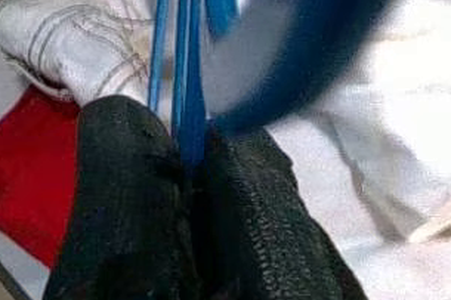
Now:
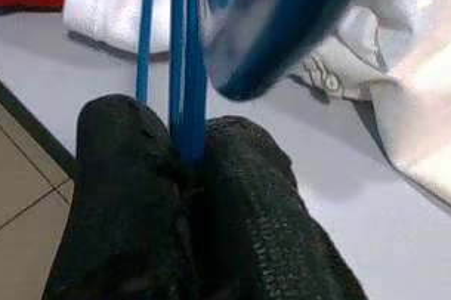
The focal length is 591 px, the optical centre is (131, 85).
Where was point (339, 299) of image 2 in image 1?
on the gripper
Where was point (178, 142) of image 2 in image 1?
on the gripper
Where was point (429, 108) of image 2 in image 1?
out of view
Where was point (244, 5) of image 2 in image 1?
on the gripper
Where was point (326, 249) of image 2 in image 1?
on the gripper
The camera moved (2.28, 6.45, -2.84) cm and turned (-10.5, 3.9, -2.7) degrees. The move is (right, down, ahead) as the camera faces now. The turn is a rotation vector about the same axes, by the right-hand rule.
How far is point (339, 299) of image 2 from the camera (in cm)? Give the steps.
Match in image 1: it moves with the camera, so can't triangulate
Depth ≈ 6.1 cm
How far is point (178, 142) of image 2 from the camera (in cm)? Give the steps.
Match in image 1: it moves with the camera, so can't triangulate
Depth ≈ 8.8 cm
